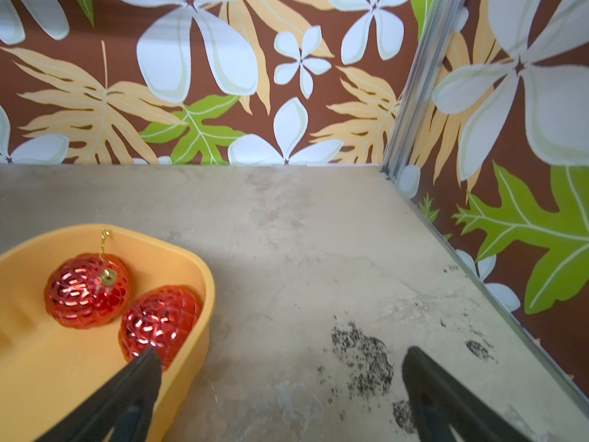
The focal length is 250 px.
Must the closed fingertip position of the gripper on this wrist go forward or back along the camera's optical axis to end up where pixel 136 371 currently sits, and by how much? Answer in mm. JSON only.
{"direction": "back", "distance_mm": 17}

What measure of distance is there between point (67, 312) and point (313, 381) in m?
0.188

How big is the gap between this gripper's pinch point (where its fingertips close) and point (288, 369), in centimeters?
11.7

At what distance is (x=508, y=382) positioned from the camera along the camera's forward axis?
0.210 m

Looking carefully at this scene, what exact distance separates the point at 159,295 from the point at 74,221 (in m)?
0.222

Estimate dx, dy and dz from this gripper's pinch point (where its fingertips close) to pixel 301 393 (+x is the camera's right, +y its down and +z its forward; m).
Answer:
(0.010, 0.069, 0.090)

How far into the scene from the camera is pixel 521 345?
236 millimetres

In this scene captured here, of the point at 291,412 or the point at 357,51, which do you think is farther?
the point at 357,51

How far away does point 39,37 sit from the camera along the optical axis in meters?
0.332

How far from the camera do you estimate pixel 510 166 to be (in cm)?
32.1

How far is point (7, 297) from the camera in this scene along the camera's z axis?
0.563ft

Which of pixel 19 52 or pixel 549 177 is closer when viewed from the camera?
pixel 549 177

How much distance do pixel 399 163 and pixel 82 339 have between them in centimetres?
55.1

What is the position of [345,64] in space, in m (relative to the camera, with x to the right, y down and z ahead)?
(0.086, -0.247, 0.425)

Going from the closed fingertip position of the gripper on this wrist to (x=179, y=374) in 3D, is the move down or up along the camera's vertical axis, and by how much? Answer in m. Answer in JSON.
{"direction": "down", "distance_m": 0.029}

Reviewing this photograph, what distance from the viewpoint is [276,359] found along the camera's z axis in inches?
7.90

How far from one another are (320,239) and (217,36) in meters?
0.326

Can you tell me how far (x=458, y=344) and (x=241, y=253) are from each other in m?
0.225

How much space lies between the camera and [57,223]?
0.290 metres

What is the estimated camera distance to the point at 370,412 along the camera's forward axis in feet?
0.597

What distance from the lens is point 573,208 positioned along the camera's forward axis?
26.2cm

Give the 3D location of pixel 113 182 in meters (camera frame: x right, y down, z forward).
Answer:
(-0.282, -0.056, 0.368)

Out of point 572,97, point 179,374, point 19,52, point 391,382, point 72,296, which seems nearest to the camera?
point 179,374

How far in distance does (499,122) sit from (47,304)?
50.2 cm

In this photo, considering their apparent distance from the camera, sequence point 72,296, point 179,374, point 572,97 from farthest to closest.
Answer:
point 572,97
point 72,296
point 179,374

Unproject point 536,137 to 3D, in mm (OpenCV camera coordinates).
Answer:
(269, -87, 292)

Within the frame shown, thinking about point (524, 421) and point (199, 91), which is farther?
point (199, 91)
